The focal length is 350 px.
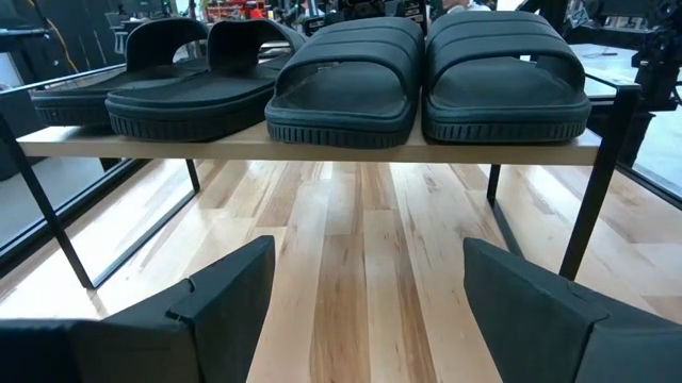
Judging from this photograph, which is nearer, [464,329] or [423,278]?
[464,329]

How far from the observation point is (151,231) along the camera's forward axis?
40.5 centimetres

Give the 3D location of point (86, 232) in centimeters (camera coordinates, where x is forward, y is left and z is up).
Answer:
(41.1, 30.8, -4.6)

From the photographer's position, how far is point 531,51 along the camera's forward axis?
198mm

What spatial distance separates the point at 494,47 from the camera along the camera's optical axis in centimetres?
20.1

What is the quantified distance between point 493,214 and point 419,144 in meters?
0.243

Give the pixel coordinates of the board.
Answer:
[319,149]

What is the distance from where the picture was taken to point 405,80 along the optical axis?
0.659 feet

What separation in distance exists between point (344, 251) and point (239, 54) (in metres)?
0.225

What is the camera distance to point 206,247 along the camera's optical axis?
374 millimetres

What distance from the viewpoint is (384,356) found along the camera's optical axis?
24.7cm

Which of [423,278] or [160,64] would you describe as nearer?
[423,278]

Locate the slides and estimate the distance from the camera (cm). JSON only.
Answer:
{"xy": [341, 79], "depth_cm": 24.0}

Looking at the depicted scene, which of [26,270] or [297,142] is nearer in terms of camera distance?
[297,142]

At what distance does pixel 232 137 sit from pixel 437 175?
336 millimetres

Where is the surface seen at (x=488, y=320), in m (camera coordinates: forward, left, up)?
(0.090, -0.038, -0.033)

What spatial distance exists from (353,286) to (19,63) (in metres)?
4.525

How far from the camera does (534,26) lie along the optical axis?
0.218 meters

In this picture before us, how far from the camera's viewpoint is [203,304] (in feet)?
0.207
